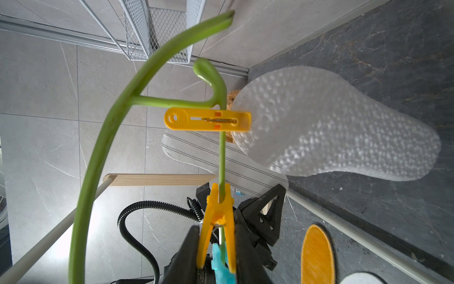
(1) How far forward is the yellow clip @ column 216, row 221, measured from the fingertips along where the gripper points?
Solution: Approx. 6 mm
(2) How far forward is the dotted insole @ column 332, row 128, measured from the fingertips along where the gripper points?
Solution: Approx. 57 mm
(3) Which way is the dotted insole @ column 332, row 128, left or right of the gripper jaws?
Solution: Right
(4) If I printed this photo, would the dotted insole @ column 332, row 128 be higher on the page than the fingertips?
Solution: Yes
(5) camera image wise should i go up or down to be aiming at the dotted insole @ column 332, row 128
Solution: Up
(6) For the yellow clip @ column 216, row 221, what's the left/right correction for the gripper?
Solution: Left: 2 mm
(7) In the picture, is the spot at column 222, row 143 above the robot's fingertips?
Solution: Yes
